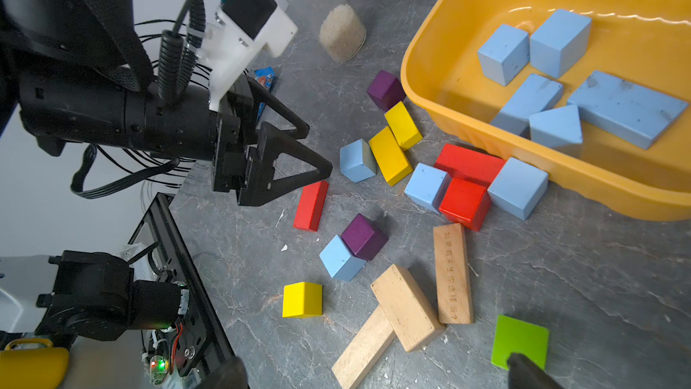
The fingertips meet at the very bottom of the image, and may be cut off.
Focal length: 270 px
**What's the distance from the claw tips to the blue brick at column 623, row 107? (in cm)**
Approximately 23.0 cm

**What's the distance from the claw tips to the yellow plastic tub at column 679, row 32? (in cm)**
Approximately 29.8 cm

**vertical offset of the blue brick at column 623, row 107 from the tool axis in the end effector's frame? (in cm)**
6.6 cm up

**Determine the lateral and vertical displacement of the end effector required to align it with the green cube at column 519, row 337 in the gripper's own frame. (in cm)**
9.0 cm to the right, 5.4 cm down

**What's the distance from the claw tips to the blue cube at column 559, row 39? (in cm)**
Approximately 25.5 cm

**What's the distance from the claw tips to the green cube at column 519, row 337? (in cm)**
Approximately 12.0 cm

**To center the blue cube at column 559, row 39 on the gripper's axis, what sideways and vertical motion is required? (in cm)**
14.1 cm to the right, 10.8 cm up

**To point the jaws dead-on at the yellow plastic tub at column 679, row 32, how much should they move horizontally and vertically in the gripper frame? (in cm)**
21.9 cm to the right, 11.1 cm up

